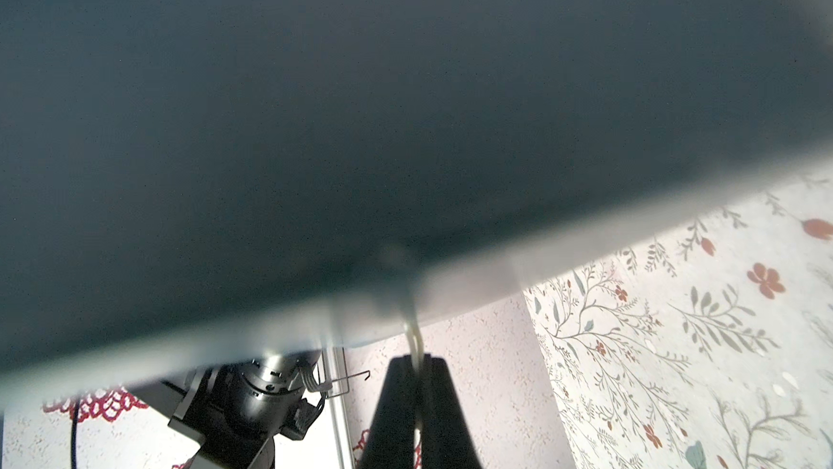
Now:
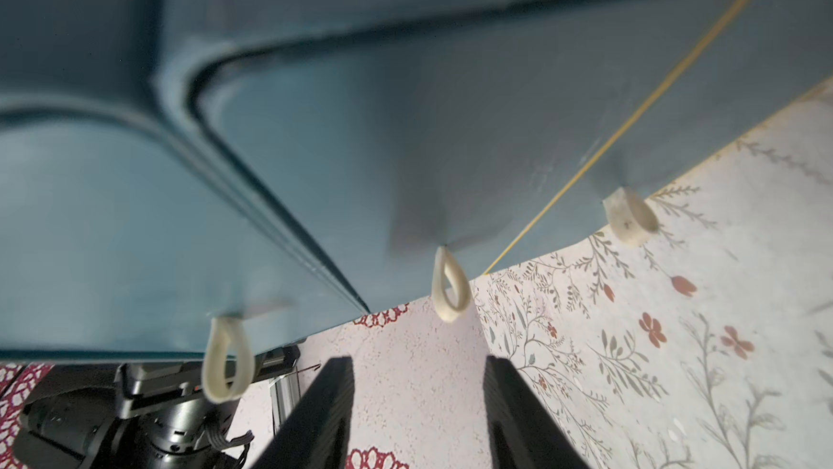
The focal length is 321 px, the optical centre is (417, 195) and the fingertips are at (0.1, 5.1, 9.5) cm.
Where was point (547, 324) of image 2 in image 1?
[615, 288]
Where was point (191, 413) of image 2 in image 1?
[285, 357]
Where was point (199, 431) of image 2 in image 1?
[293, 373]
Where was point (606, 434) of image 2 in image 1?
[682, 395]
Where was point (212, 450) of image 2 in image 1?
[301, 392]
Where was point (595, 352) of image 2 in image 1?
[679, 311]
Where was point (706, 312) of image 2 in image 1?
out of view
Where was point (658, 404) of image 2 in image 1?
[762, 358]
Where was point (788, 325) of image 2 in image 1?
out of view
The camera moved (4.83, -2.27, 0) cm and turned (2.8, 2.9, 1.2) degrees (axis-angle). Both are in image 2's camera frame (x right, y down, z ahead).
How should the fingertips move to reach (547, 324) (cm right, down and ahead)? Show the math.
Same point in image 1: (615, 288)
Lens distortion: small
Corrected for the turn = (615, 288) rotated by (-2.8, -2.9, -1.2) degrees = (598, 298)
Parallax in x = 598 - 547 = 51 px
Pixels from centre = 598 - 417 = 181 px
Depth = (focal length * move right - pixels from centre * move ahead) / parallax = (321 * 4.83 - 181 * 0) / 51 = (1550.43 - 0) / 51 = 1550.43 / 51 = 30.4 cm
Right of the camera: about 12.4 cm
Down from the camera: about 11.4 cm
Offset = (right, down, depth) - fingertips = (12.4, 11.4, 30.4) - (0.1, 5.1, 9.5) = (12.3, 6.3, 20.9) cm
Between the fingers? no
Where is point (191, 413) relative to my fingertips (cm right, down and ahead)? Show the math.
Same point in image 1: (285, 357)
Lens distortion: small
Corrected for the turn = (285, 357) rotated by (-2.8, -2.9, -1.2) degrees = (265, 384)
Parallax in x = 265 - 191 = 74 px
Pixels from centre = 265 - 417 = -152 px
Depth = (focal length * move right - pixels from centre * move ahead) / parallax = (321 * 4.83 - (-152) * 0) / 74 = (1550.43 - 0) / 74 = 1550.43 / 74 = 21.0 cm
Right of the camera: about -14.8 cm
Down from the camera: about 13.4 cm
Offset = (right, down, depth) - fingertips = (-14.8, 13.4, 21.0) - (0.1, 5.1, 9.5) = (-14.9, 8.3, 11.5) cm
Between the fingers? no
